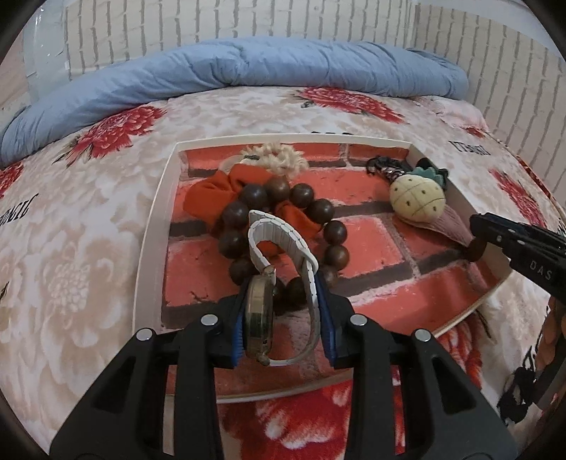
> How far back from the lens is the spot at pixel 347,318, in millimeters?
Looks like 77 millimeters.
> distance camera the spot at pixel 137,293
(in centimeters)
That's 10.0 centimeters.
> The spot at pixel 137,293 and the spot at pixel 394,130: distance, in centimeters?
45.4 centimeters
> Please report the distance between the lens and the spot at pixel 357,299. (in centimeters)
About 14.4 centimeters from the camera.
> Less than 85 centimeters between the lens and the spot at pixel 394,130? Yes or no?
yes
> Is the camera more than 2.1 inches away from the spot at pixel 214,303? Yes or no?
yes
